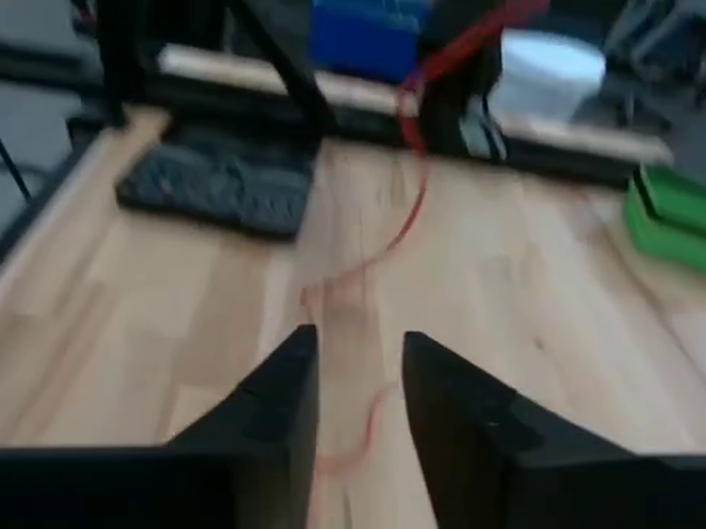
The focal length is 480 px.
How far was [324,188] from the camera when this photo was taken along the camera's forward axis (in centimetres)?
47.6

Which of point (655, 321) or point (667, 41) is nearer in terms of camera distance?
point (655, 321)

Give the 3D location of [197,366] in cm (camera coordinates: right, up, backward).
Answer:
(-9.9, -6.5, -29.5)

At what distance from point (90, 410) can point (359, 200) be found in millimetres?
304

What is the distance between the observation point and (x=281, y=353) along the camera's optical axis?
0.295 ft

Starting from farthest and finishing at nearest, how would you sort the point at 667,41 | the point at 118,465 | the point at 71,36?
the point at 667,41 → the point at 71,36 → the point at 118,465

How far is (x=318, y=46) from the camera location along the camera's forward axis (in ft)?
6.031

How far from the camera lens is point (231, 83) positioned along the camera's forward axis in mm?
560

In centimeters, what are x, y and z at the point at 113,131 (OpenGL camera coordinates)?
(-24.4, 13.6, -46.8)

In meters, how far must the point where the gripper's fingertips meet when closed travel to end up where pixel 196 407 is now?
0.201

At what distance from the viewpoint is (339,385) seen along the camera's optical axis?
30.9 cm

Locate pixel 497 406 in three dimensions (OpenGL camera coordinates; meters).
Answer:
(0.021, -0.021, -0.071)

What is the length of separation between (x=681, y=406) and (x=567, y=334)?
90 millimetres

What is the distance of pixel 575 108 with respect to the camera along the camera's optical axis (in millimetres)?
1683

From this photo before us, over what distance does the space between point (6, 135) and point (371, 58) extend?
4.556 ft

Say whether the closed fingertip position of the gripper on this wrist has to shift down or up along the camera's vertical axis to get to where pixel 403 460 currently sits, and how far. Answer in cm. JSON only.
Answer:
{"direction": "down", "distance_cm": 9.7}

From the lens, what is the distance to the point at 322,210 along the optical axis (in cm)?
44.8

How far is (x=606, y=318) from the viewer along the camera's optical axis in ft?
1.396

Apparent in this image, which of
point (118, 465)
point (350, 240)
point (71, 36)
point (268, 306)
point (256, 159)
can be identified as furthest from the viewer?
point (71, 36)

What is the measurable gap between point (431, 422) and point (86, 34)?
8.652 feet

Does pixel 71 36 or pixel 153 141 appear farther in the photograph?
pixel 71 36

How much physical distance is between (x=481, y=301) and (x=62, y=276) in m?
0.323

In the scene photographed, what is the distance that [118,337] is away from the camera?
29.6 cm

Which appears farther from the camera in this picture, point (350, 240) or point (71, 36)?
point (71, 36)

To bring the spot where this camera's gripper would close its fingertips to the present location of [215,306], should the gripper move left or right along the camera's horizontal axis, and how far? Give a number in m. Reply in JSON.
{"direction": "left", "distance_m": 0.101}

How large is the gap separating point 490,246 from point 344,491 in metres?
0.285

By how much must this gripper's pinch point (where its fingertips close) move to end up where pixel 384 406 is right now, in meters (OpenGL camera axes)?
(0.017, -0.072, -0.197)
